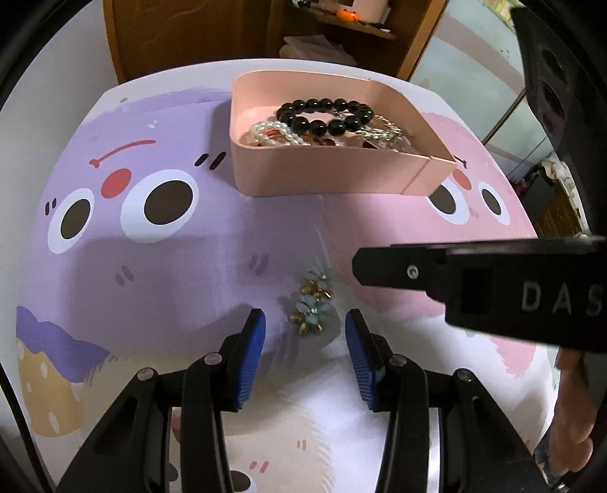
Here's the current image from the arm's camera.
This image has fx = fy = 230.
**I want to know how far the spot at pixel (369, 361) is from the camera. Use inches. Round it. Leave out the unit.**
3

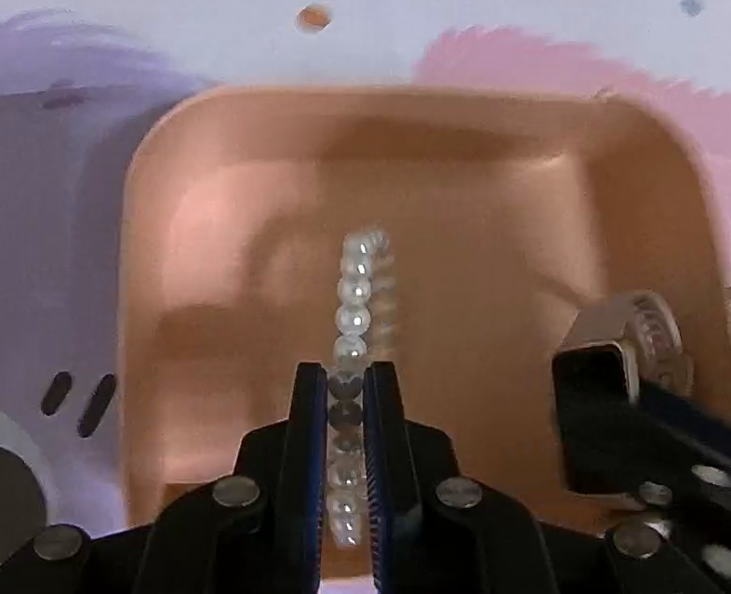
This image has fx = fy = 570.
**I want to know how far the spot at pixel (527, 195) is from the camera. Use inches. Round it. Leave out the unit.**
8

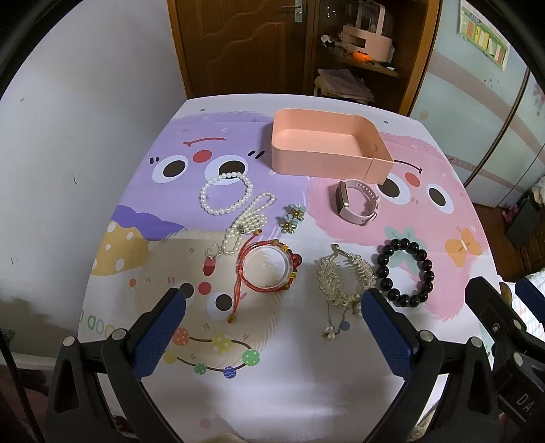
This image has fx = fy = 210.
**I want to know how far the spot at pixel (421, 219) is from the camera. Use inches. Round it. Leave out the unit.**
10

